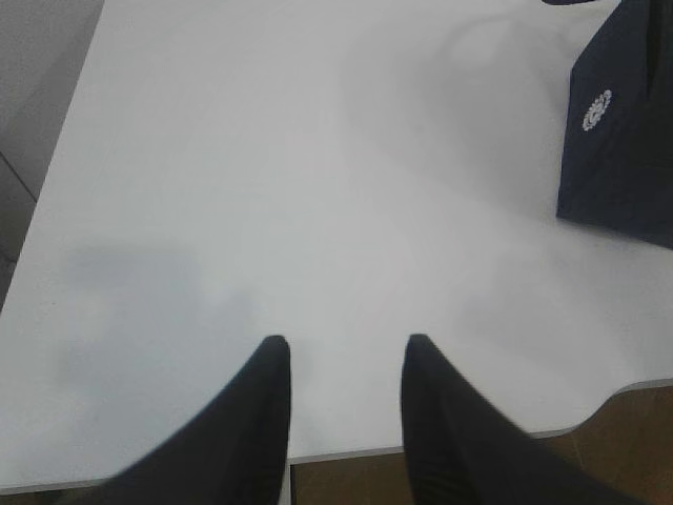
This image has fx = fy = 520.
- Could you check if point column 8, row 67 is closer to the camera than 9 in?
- nope
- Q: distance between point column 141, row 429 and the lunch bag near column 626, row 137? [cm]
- 38.6 cm
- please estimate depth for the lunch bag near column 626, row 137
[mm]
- 351 mm
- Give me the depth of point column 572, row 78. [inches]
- 21.2 in
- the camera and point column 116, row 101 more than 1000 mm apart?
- nope
